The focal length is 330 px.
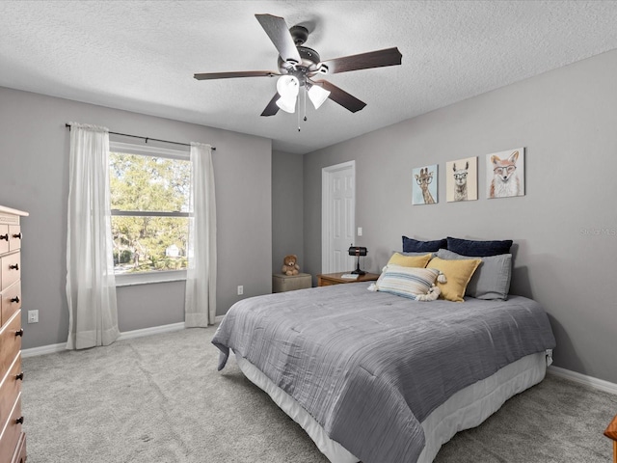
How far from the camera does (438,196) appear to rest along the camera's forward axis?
11.9 ft

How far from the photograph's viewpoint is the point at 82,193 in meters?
3.37

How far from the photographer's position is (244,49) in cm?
242

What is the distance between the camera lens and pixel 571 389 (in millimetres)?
2480

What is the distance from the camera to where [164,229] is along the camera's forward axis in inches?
158

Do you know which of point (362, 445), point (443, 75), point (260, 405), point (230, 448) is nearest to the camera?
point (362, 445)

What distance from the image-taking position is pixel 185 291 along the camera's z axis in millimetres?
4066

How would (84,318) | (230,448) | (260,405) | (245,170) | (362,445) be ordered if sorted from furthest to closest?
(245,170)
(84,318)
(260,405)
(230,448)
(362,445)

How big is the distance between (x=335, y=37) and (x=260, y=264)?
3152mm

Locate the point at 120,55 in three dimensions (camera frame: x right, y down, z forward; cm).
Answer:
(-143, -134, 252)

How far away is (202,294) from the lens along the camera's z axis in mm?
4078

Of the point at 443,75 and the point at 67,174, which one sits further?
the point at 67,174

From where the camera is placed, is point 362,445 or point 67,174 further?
point 67,174

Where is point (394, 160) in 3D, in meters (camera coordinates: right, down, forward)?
(1.07, -0.88, 4.11)

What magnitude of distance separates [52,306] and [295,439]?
2.85m

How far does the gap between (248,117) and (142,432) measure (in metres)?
3.19

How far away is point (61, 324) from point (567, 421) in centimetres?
427

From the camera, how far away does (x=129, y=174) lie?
12.4 feet

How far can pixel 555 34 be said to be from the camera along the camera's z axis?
222 cm

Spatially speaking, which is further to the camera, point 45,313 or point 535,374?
point 45,313

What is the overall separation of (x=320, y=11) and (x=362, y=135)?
2641mm

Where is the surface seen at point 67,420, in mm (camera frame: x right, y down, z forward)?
(-1517, 1189, 2086)

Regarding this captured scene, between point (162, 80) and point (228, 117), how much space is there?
1.01 m
